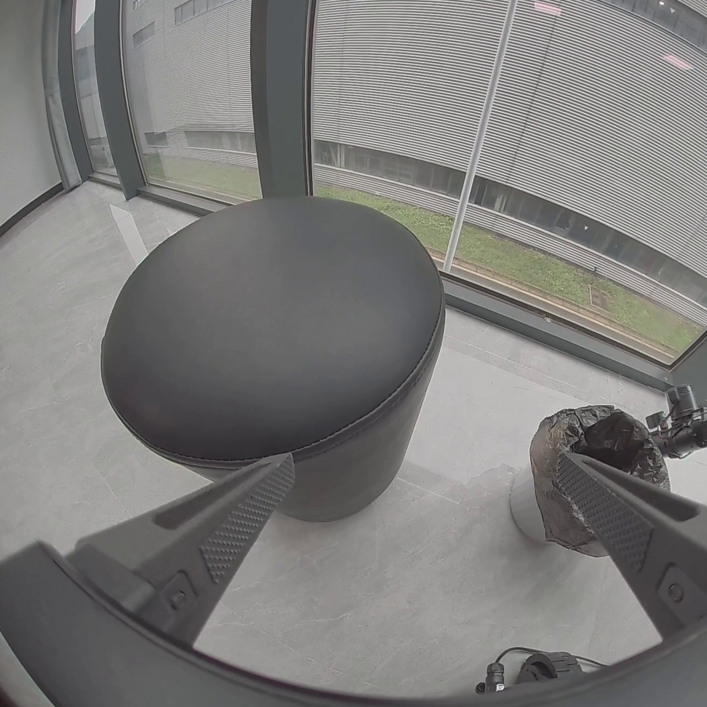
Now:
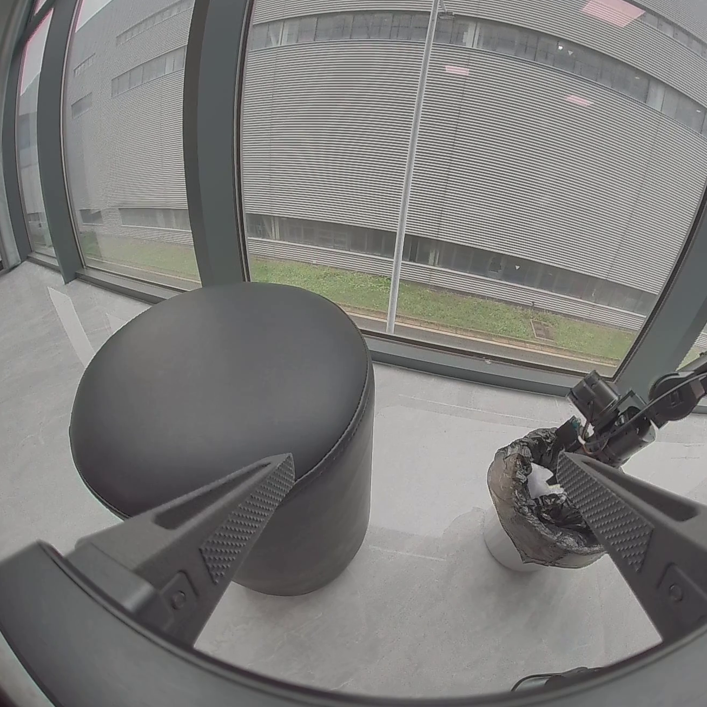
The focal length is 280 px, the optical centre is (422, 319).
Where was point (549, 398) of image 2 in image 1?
[601, 371]
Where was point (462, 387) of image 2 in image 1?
[510, 345]
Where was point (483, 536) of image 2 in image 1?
[509, 497]
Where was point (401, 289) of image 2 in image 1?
[462, 231]
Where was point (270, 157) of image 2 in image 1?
[340, 86]
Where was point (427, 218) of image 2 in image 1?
[499, 163]
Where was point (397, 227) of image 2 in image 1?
[467, 168]
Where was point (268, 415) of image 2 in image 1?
[326, 346]
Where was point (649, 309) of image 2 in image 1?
out of view
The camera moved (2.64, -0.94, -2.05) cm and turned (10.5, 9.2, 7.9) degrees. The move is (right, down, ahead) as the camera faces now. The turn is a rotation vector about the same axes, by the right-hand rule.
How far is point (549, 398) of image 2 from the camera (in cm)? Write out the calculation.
Same point in image 1: (601, 371)
Lens distortion: too large to triangulate
Depth by eye ≈ 88.7 cm
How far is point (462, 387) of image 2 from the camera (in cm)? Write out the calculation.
Same point in image 1: (510, 345)
Lens distortion: small
With the camera's turn undone = (510, 345) rotated by (-10.5, -9.2, -7.9) degrees = (471, 387)
Shift in x = 471 − 462 = 9 px, too small to triangulate
Depth by eye ≈ 87.6 cm
